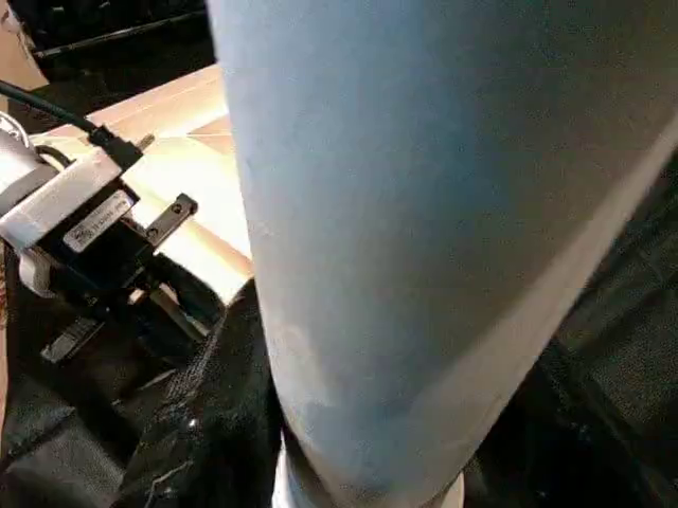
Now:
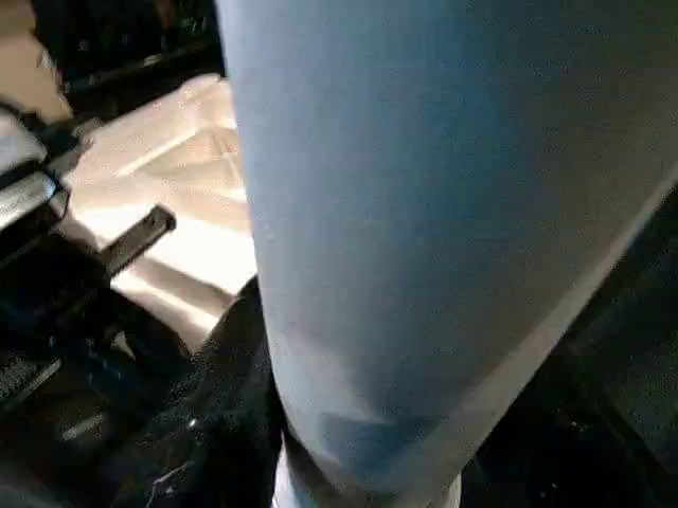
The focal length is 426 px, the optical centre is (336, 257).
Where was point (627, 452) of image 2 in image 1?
on the gripper
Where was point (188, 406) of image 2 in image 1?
on the gripper
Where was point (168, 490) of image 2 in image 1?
on the gripper
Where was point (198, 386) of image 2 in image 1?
on the gripper
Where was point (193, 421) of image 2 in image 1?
on the gripper
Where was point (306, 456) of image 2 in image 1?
on the gripper
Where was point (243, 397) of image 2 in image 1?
on the gripper
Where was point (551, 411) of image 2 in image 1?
on the gripper
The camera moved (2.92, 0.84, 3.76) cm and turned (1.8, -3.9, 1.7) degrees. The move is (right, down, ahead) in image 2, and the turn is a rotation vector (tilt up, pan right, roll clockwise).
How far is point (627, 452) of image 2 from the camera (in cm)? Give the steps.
Match in image 1: it moves with the camera, so can't triangulate
Estimated depth ≈ 6.0 cm
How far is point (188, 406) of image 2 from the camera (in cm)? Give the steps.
Match in image 1: it moves with the camera, so can't triangulate
Estimated depth ≈ 6.6 cm
